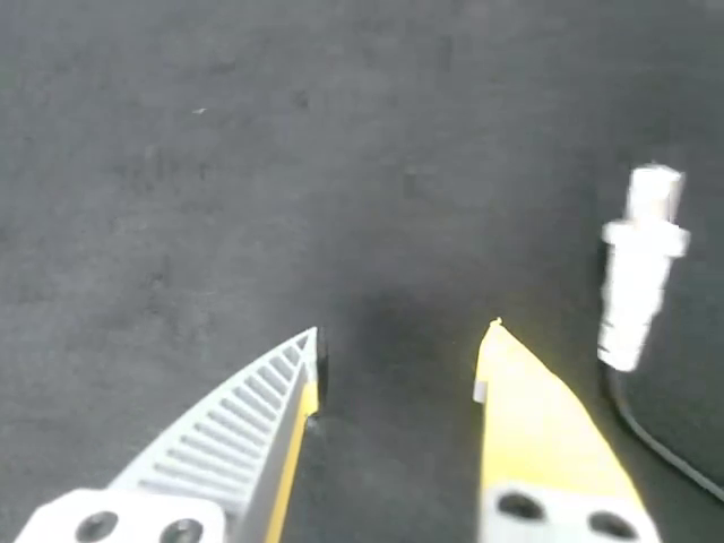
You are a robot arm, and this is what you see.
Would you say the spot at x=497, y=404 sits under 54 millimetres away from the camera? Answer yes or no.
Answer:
No.
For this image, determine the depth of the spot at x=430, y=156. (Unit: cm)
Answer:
About 14.2 centimetres.
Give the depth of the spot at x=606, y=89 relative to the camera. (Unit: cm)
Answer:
The camera is 14.0 centimetres from the spot at x=606, y=89.
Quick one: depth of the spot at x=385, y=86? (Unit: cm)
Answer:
Roughly 13.9 centimetres.
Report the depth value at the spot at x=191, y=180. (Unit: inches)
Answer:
It's about 5.6 inches away.
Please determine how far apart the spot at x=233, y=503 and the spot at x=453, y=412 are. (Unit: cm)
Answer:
It's about 8.8 centimetres.
